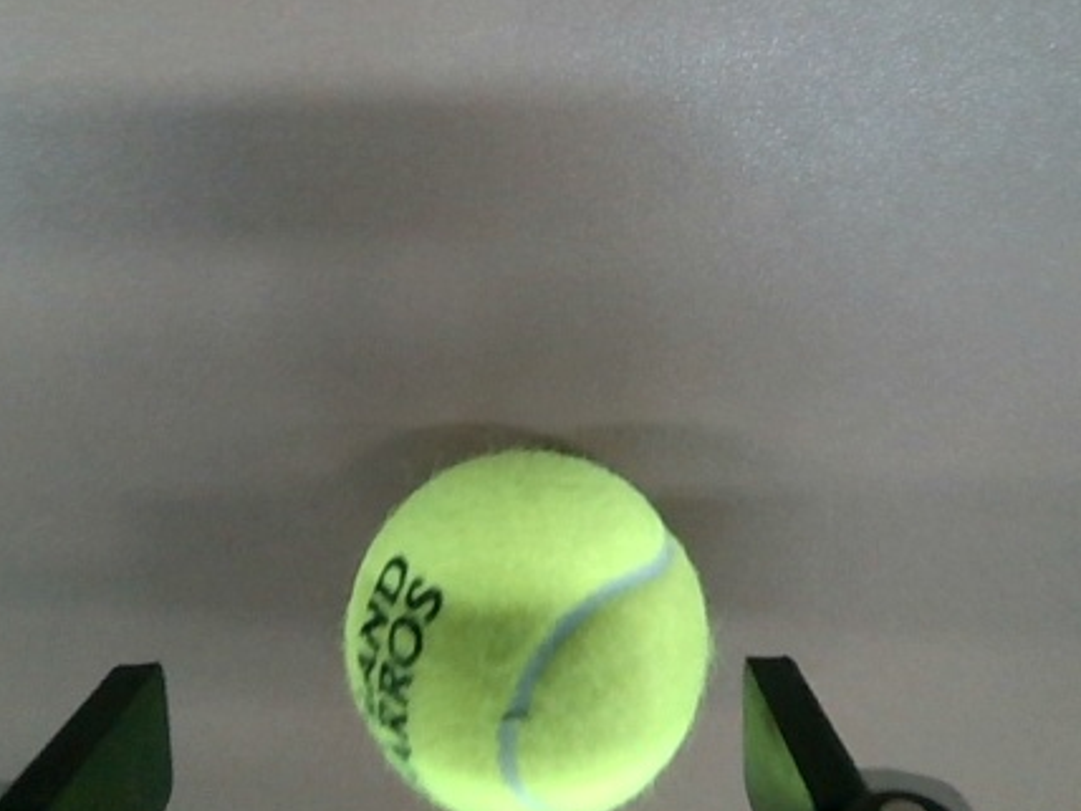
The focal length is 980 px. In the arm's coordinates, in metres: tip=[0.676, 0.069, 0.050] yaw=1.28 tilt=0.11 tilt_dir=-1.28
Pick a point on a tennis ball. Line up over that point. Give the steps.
Tennis ball: at (529, 635)
Going straight down, the gripper lands at: (456, 678)
Error right in the image ~ 0.013 m
Error up in the image ~ 0.015 m
Image right, in the arm's axes = (cos(yaw), sin(yaw)) = (cos(1.28), sin(1.28)) = (0.287, 0.958)
Image up, in the arm's axes = (-sin(yaw), cos(yaw)) = (-0.958, 0.287)
Move = error right * image right + error up * image up = 0.013 * (0.287, 0.958) + 0.015 * (-0.958, 0.287) = (-0.011, 0.017) m
Goal = tip + move = (0.676, 0.069) + (-0.011, 0.017) = (0.665, 0.086) m
Distance to move = sqrt((-0.011)**2 + 0.017**2) = 0.02025 m
Already lined up (within 0.02 m)? 0.02025 >= 0.02, so no
